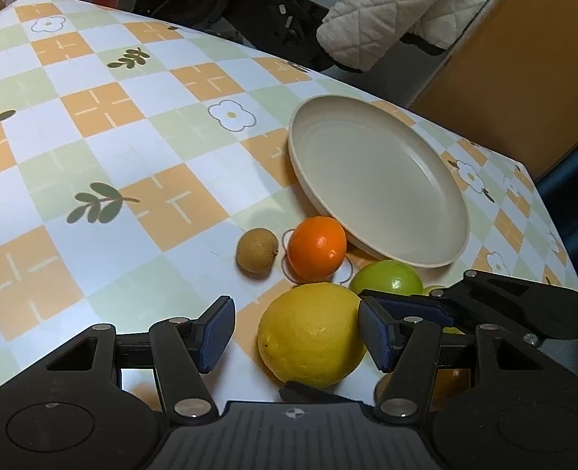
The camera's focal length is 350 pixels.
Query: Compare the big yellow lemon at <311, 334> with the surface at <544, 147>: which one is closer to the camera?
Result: Looks like the big yellow lemon at <311, 334>.
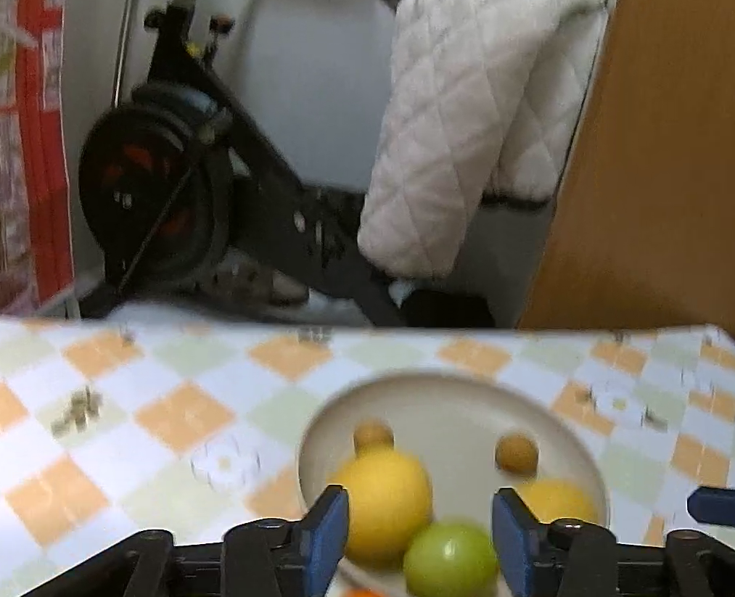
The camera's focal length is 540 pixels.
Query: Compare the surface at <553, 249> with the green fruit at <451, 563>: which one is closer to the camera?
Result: Looks like the green fruit at <451, 563>.
